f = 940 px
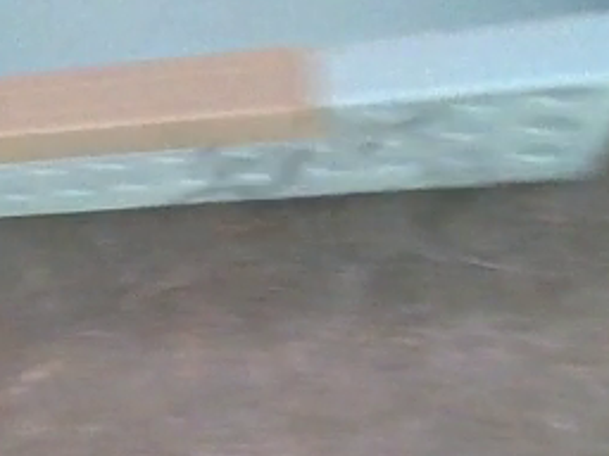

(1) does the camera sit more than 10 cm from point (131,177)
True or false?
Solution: True
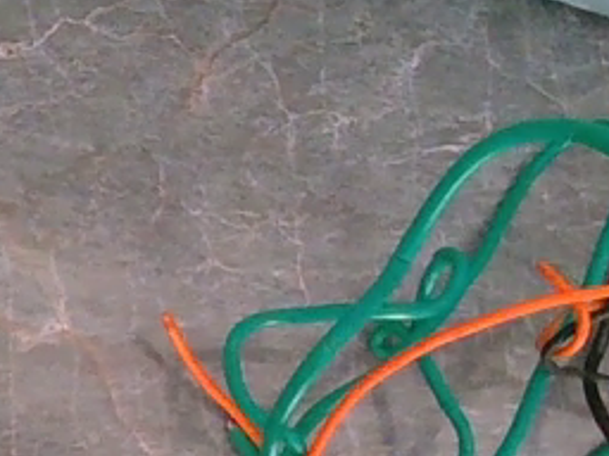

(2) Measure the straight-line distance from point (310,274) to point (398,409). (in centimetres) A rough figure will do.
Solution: 3 cm
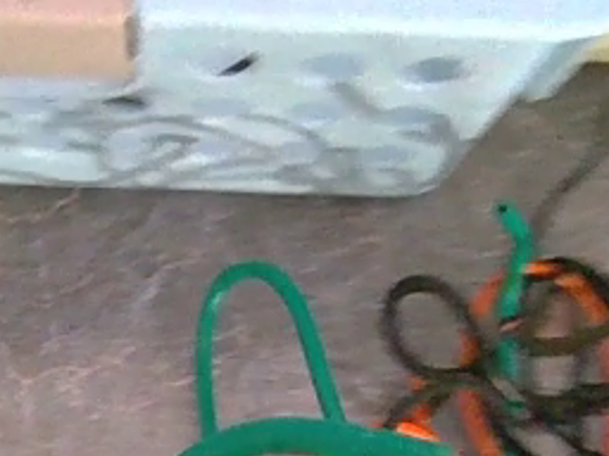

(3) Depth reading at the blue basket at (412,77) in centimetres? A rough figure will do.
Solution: 14 cm
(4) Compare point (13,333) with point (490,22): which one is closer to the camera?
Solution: Point (490,22)
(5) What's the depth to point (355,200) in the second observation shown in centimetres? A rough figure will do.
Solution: 19 cm
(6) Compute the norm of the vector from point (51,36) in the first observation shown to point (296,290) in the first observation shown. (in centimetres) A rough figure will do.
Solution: 10 cm
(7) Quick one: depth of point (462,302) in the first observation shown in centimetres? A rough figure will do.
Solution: 22 cm
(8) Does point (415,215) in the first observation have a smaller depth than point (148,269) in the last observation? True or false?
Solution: False
